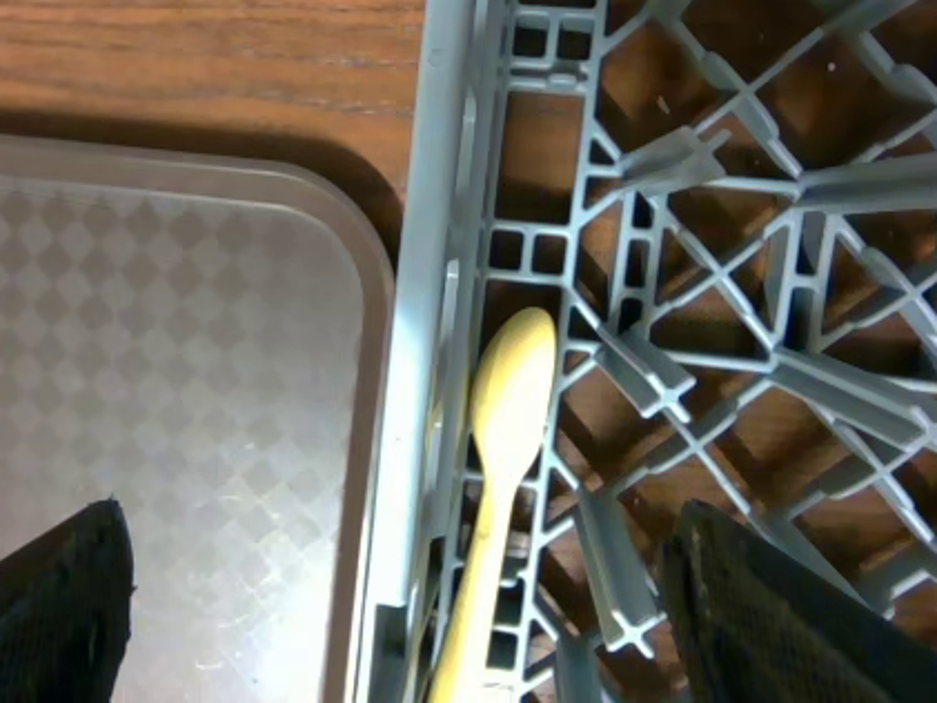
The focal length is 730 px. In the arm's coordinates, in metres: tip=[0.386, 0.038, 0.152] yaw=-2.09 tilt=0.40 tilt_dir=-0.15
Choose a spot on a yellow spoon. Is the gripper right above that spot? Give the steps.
Yellow spoon: at (513, 388)
Spot straight below the gripper: (433, 446)
Gap right in the picture ~ 0.017 m
Gap up in the picture ~ 0.002 m
Picture right, in the arm's axes = (cos(yaw), sin(yaw)) = (cos(-2.09), sin(-2.09)) = (-0.496, -0.868)
Picture up, in the arm's axes = (-sin(yaw), cos(yaw)) = (0.868, -0.496)
Move = gap right * picture right + gap up * picture up = 0.017 * (-0.496, -0.868) + 0.002 * (0.868, -0.496) = (-0.007, -0.016) m
New position = tip + move = (0.386, 0.038) + (-0.007, -0.016) = (0.379, 0.022) m
Length of the move = sqrt((-0.007)**2 + (-0.016)**2) = 0.017 m
Lined up (within 0.02 m)? 0.017 < 0.02, so yes
